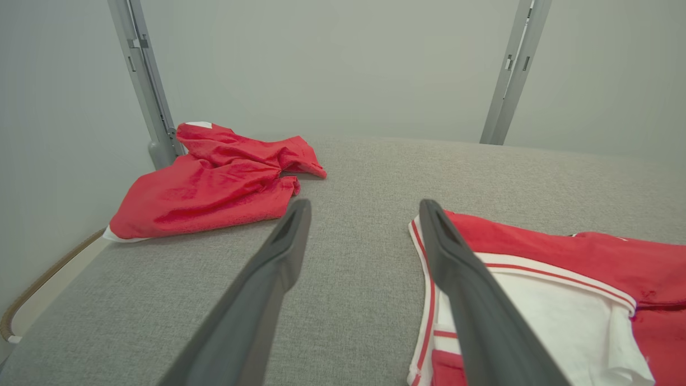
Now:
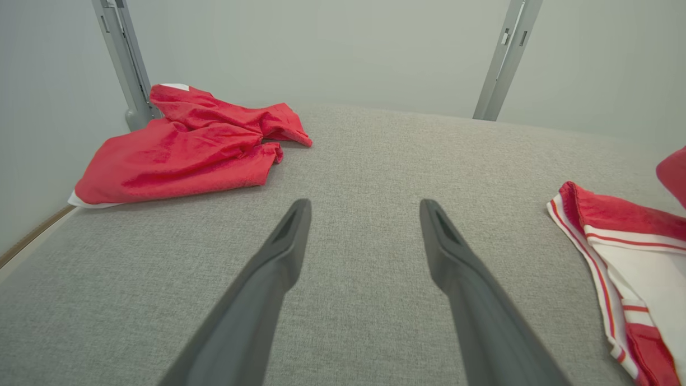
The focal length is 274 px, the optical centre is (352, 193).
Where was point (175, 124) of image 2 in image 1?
[201, 162]
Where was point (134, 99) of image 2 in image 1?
[156, 131]
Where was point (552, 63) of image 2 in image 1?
[556, 85]
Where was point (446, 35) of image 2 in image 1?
[451, 63]
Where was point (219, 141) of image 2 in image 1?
[241, 177]
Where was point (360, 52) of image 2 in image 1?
[368, 81]
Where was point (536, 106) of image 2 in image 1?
[543, 127]
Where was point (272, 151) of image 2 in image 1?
[290, 185]
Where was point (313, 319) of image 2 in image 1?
[333, 349]
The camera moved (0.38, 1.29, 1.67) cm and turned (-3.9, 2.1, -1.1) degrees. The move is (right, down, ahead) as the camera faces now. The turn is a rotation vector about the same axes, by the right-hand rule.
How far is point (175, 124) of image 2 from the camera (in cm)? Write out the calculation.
Same point in image 1: (201, 162)
Lens distortion: small
With the camera's turn undone = (201, 162) rotated by (3.9, -2.1, 1.1) degrees = (187, 139)
Shift in y = 139 - 124 = 15 px
Pixels from centre = 139 - 193 = -54 px
Depth = (focal length * move down - pixels from centre * move ahead) / shift = (274 * 1.29 - (-54) * 1.67) / 15 = (353.46 - (-90.18)) / 15 = 443.64 / 15 = 29.6 cm
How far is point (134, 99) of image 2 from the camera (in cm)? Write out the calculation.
Same point in image 1: (156, 131)
Lens distortion: too large to triangulate
Estimated depth: about 70.8 cm
